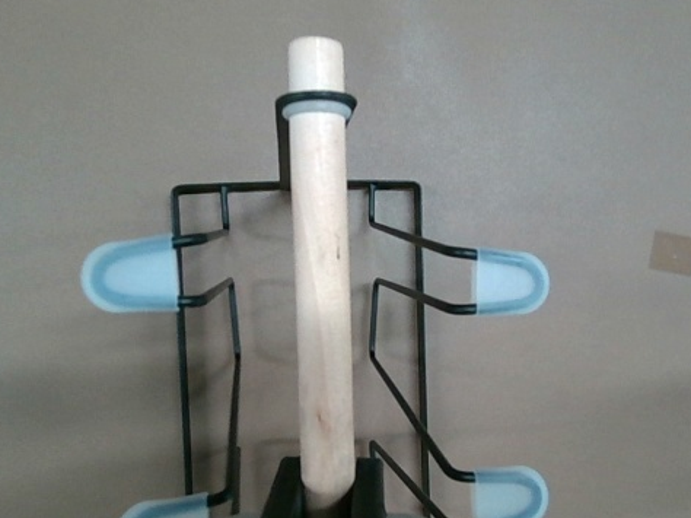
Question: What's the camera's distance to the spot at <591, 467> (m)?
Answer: The camera is 0.333 m from the spot at <591, 467>.

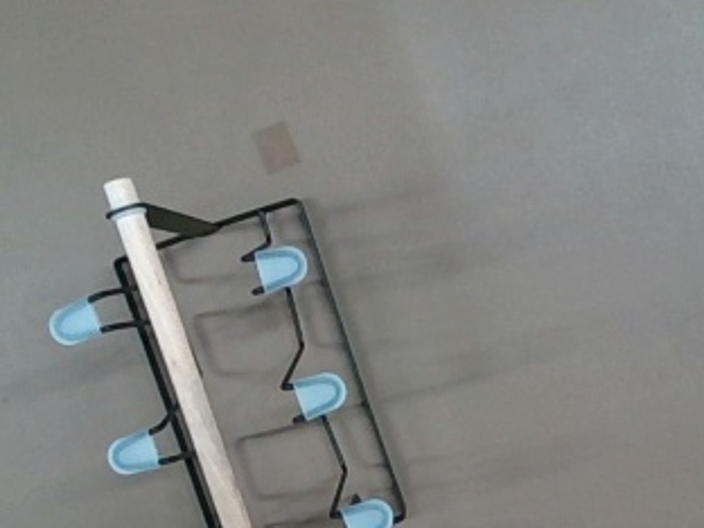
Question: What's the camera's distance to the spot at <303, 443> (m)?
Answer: The camera is 0.587 m from the spot at <303, 443>.

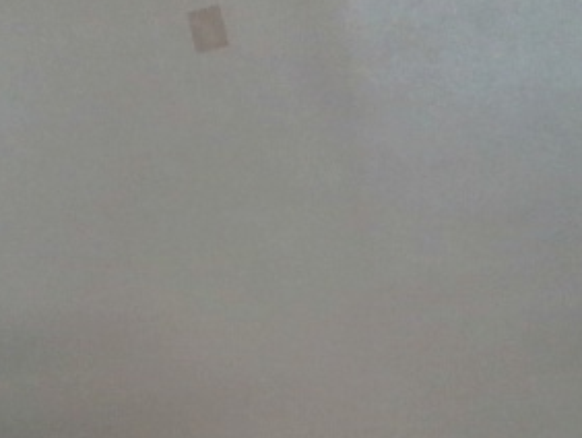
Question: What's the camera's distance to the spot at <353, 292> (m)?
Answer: The camera is 0.589 m from the spot at <353, 292>.

